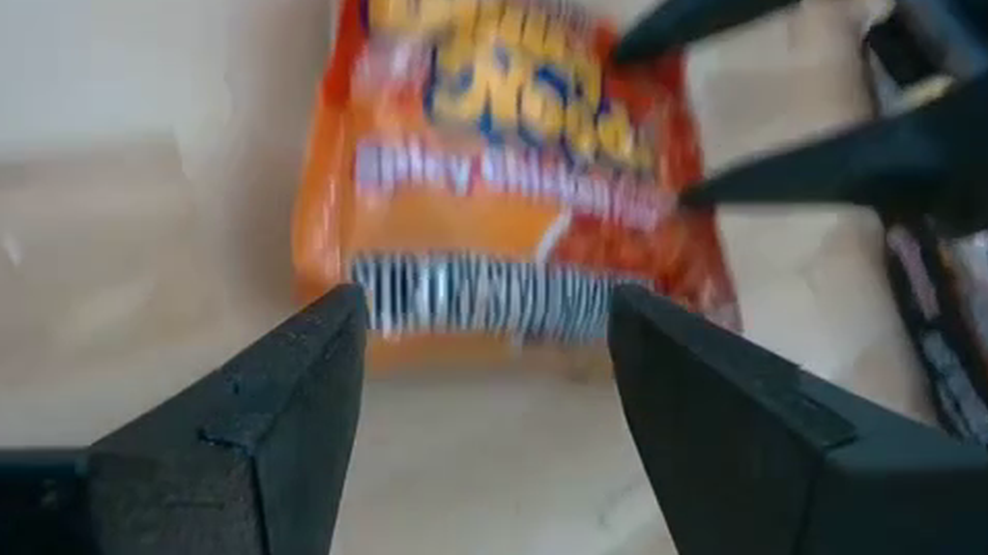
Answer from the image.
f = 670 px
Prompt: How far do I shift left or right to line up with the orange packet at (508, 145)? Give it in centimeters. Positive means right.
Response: 0.7

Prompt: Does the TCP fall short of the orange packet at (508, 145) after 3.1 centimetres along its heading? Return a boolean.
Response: true

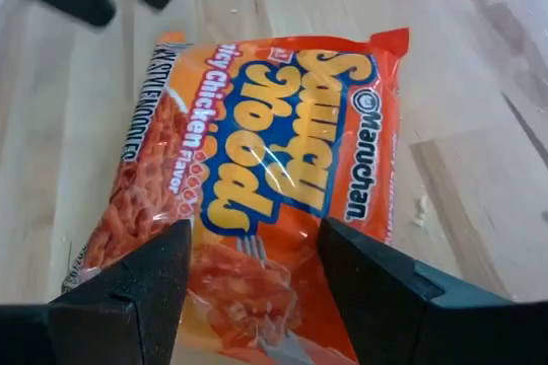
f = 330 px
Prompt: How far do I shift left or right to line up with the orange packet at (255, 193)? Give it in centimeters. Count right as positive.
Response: -0.3

